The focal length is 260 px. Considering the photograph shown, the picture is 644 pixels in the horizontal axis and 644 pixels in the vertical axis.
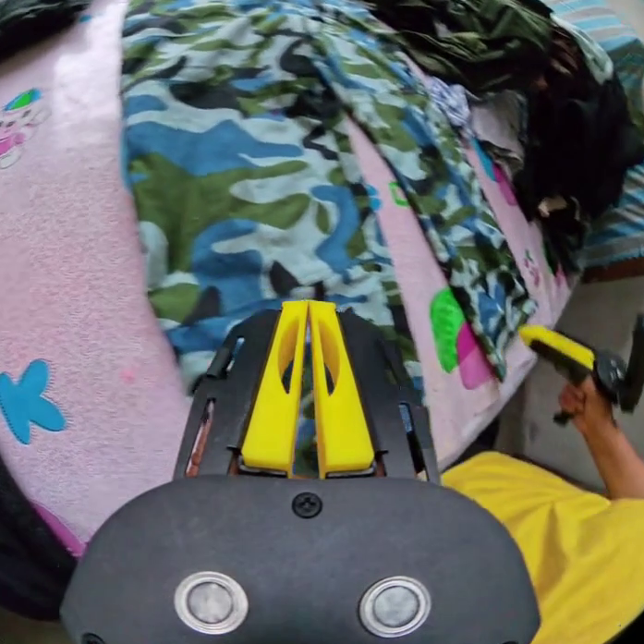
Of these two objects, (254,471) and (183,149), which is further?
(183,149)

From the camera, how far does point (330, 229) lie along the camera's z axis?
269 mm

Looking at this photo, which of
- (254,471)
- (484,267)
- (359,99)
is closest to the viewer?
(254,471)

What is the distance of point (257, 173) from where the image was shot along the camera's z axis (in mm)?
229

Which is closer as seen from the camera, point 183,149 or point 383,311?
point 183,149

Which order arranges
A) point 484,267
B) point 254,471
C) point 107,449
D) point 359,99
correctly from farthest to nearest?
point 484,267
point 359,99
point 107,449
point 254,471

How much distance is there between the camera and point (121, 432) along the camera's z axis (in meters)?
0.176

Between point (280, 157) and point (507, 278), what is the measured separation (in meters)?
0.457

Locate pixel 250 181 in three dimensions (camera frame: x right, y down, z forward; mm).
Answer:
(-68, -137, 225)

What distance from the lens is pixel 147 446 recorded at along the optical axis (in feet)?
0.609

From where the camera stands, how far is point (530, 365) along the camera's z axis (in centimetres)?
50.3

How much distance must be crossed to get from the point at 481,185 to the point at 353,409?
1.964 ft

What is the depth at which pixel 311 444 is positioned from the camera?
0.253 metres

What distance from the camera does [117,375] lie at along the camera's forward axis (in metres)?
0.178

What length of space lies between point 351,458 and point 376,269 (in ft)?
0.815

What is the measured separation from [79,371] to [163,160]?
0.669ft

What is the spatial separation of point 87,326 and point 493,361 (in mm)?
538

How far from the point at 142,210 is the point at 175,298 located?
0.083 m

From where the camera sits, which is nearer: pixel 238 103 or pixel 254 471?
pixel 254 471

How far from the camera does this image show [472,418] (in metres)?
0.390

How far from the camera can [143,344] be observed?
0.189m

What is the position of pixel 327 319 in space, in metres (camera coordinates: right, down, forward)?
(0.002, -0.001, 0.112)

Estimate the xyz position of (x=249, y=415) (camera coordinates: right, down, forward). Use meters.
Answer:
(-0.021, 0.028, 0.072)
